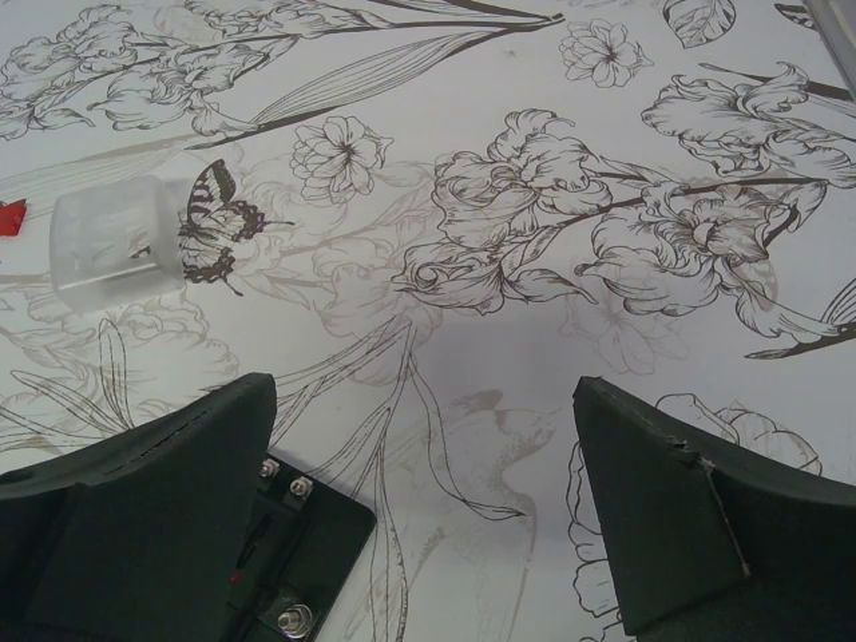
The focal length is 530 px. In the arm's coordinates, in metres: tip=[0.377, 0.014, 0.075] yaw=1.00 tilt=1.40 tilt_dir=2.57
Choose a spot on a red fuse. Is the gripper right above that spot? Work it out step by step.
Red fuse: pixel (14, 213)
Spot straight below the gripper: (418, 457)
Gap right in the image ≈ -0.210 m
Gap up in the image ≈ 0.125 m
Image right, in the arm's axes = (cos(yaw), sin(yaw)) = (cos(1.00), sin(1.00)) = (0.540, 0.841)
Image up, in the arm's axes = (-sin(yaw), cos(yaw)) = (-0.841, 0.540)
Move = gap right * image right + gap up * image up = -0.210 * (0.540, 0.841) + 0.125 * (-0.841, 0.540) = (-0.219, -0.109) m
New position = tip + move = (0.377, 0.014) + (-0.219, -0.109) = (0.158, -0.095) m
Distance to move = sqrt((-0.219)^2 + (-0.109)^2) = 0.245 m
Lined up (within 0.02 m)? 0.245 >= 0.02, so no
